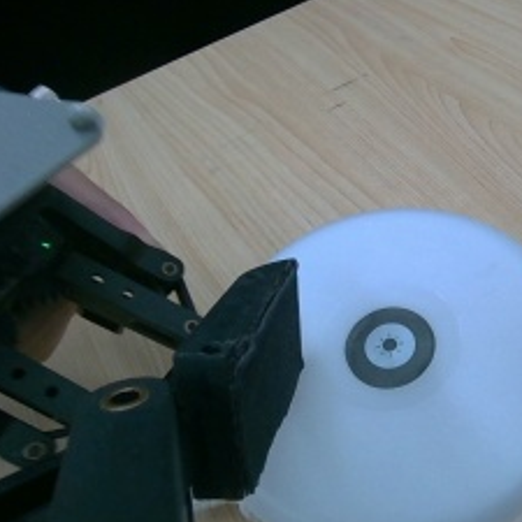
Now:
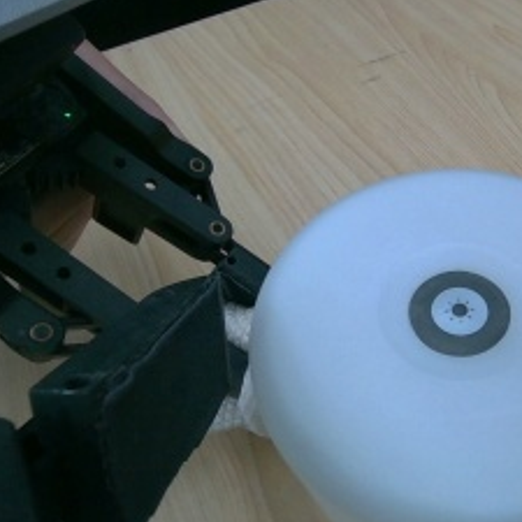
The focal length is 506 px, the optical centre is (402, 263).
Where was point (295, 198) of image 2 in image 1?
[273, 233]
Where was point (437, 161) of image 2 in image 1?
[406, 181]
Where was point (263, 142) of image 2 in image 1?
[237, 180]
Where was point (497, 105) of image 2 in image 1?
[460, 119]
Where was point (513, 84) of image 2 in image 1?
[475, 96]
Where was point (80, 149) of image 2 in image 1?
moved
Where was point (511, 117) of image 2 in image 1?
[475, 129]
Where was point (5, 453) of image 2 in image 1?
on the gripper
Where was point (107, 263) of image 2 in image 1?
hidden
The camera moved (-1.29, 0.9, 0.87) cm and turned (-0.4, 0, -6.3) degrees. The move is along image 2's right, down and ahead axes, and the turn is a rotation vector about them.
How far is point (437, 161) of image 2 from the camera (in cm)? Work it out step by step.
Same point in image 1: (406, 181)
Lens distortion: small
Without the rotation = (406, 181) rotated by (0.4, 0, 6.3) degrees = (415, 178)
Disparity in x = 415 − 437 = -22 px
Pixels from centre = 415 − 402 = 13 px
Depth = (focal length × move right − pixels from centre × move ahead) ÷ disparity = (506 × (-1.29) − 13 × 0.87) ÷ (-22) = (-652.74 − 11.31) ÷ (-22) = -664.05 ÷ (-22) = 30.2 cm
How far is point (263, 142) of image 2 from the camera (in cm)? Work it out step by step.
Same point in image 1: (237, 180)
Lens distortion: small
Without the rotation = (237, 180) rotated by (0.4, 0, 6.3) degrees = (247, 159)
Disparity in y = 159 − 142 = 17 px
Pixels from centre = 159 − 263 = -104 px
Depth = (focal length × move down − pixels from centre × move ahead) ÷ disparity = (506 × 0.9 − (-104) × 0.87) ÷ 17 = (455.4 − (-90.48)) ÷ 17 = 545.88 ÷ 17 = 32.1 cm
